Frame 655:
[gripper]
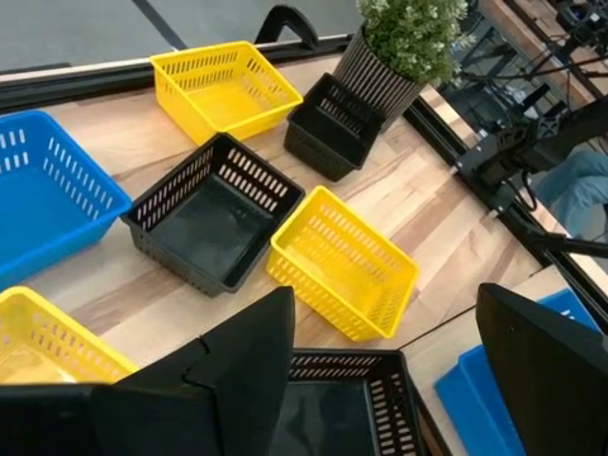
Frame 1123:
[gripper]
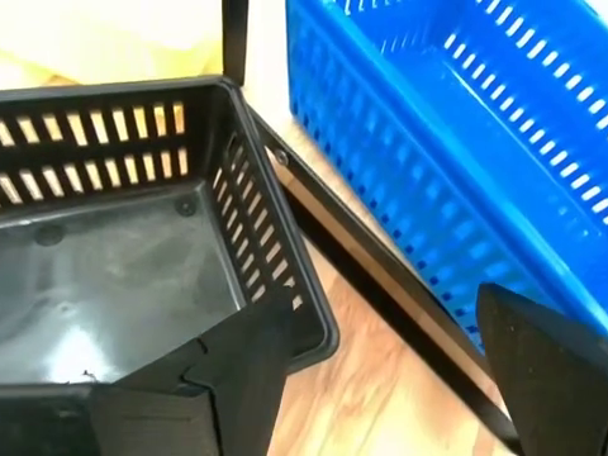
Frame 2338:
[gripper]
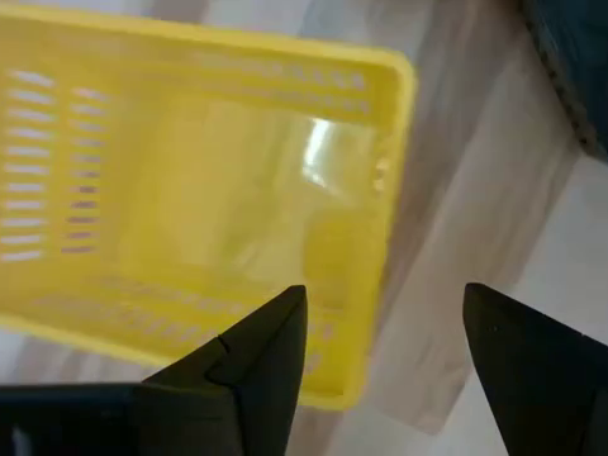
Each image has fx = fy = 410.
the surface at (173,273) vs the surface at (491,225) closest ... surface at (491,225)
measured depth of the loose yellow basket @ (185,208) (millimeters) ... 203
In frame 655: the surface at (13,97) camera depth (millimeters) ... 408
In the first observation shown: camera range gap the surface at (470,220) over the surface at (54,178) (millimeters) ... 285
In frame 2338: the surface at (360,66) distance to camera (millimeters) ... 124
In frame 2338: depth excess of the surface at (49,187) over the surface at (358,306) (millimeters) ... 54
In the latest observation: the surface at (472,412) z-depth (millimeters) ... 177
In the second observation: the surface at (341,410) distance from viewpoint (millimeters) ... 166
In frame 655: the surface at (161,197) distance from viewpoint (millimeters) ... 391
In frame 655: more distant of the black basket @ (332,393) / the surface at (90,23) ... surface at (90,23)
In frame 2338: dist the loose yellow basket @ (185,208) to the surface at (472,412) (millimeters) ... 164
